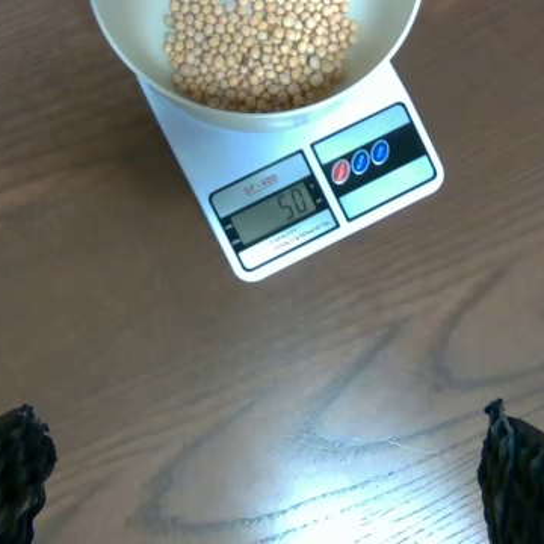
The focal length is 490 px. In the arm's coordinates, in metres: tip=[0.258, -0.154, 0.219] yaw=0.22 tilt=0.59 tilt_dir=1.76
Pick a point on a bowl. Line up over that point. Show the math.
Bowl: pixel (135, 56)
Spot straight below the gripper: (261, 369)
Gap right in the picture ≈ -0.068 m
Gap up in the picture ≈ 0.164 m
Picture right, in the arm's axes = (cos(yaw), sin(yaw)) = (cos(0.22), sin(0.22)) = (0.976, 0.218)
Picture up, in the arm's axes = (-sin(yaw), cos(yaw)) = (-0.218, 0.976)
Move = gap right * picture right + gap up * picture up = -0.068 * (0.976, 0.218) + 0.164 * (-0.218, 0.976) = (-0.102, 0.145) m
Goal = tip + move = (0.258, -0.154) + (-0.102, 0.145) = (0.156, -0.009) m
Distance to move = sqrt((-0.102)^2 + 0.145^2) = 0.177 m
Lined up before the move (within 0.02 m)? 0.177 >= 0.02, so no
